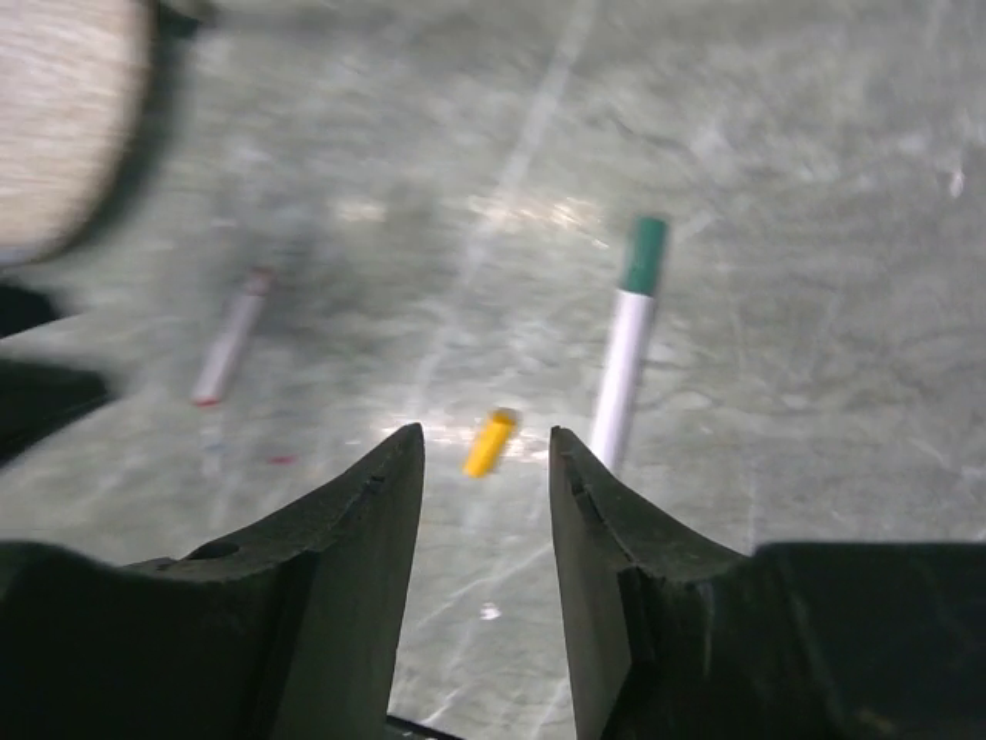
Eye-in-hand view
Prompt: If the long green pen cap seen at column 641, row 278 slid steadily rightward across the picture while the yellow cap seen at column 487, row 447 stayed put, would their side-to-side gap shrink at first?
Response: No.

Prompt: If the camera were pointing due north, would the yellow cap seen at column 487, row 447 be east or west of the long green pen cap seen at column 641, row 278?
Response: West.

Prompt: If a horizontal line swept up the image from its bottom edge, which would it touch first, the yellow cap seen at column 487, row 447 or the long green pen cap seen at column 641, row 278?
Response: The yellow cap.

